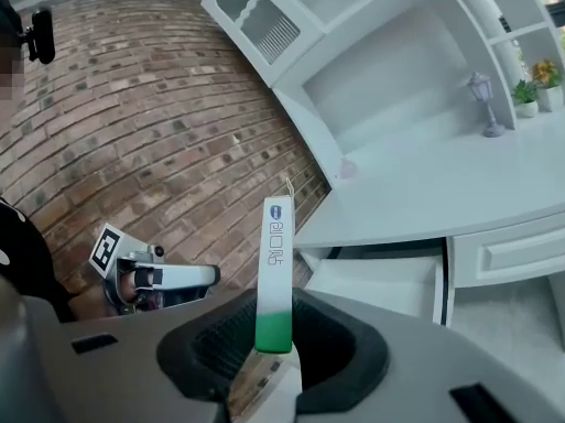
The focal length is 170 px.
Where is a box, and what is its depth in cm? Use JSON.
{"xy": [276, 268], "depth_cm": 10.6}
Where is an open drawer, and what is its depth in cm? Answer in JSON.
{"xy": [378, 284], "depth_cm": 40.4}
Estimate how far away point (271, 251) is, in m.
0.112
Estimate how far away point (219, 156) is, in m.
0.548
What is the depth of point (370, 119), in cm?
68.2
